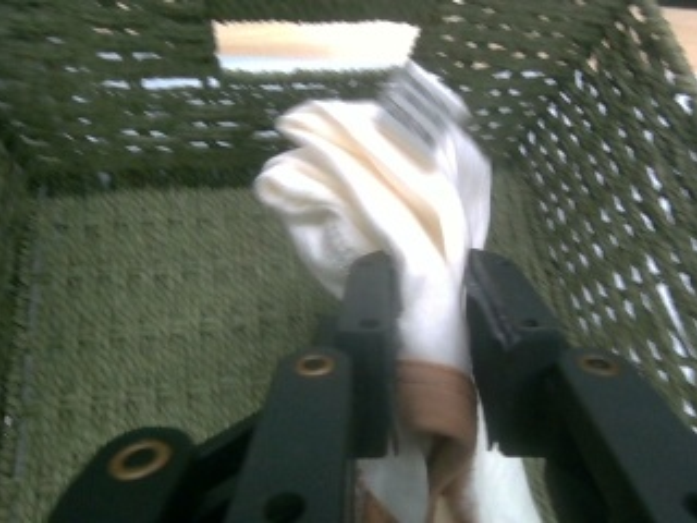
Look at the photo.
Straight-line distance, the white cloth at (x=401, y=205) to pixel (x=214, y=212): 0.154m.
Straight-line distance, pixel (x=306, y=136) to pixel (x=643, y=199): 0.151m.
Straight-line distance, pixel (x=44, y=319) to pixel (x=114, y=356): 0.034m.
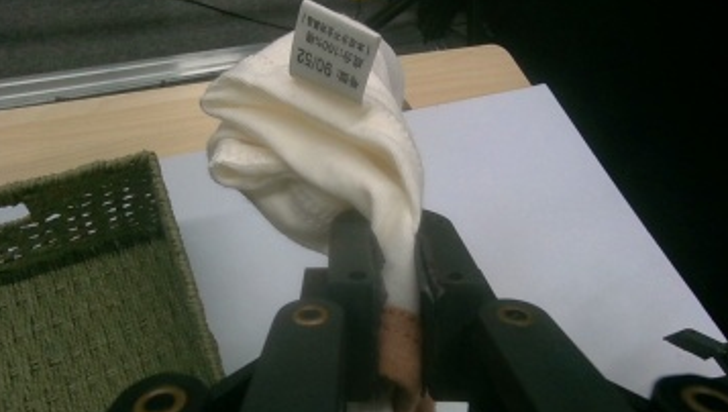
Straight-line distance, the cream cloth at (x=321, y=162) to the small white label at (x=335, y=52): 0.024m.
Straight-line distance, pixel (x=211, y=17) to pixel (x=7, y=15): 0.559m.
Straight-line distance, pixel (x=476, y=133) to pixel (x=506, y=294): 0.209m.
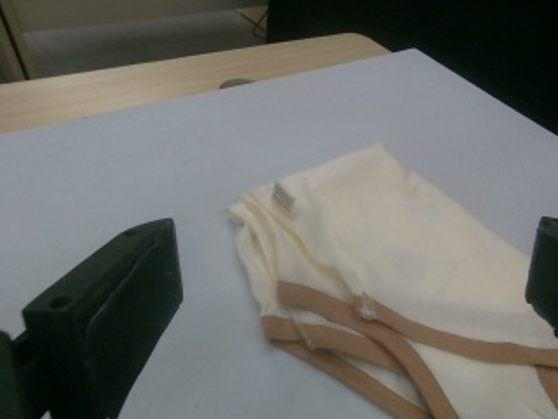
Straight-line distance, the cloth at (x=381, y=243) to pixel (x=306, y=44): 0.344m.
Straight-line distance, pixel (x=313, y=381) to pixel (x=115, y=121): 0.235m.
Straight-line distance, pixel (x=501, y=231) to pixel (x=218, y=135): 0.228m.
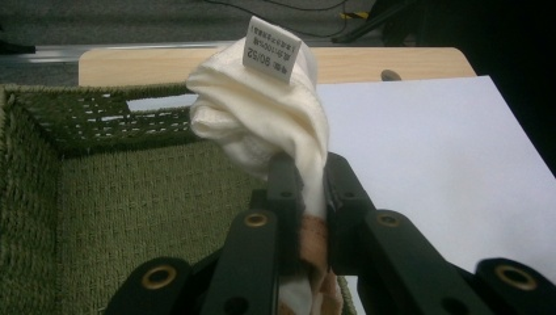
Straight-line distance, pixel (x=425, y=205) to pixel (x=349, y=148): 0.149m.
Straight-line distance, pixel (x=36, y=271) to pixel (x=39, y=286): 0.016m.
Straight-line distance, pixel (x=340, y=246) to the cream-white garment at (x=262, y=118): 0.048m.
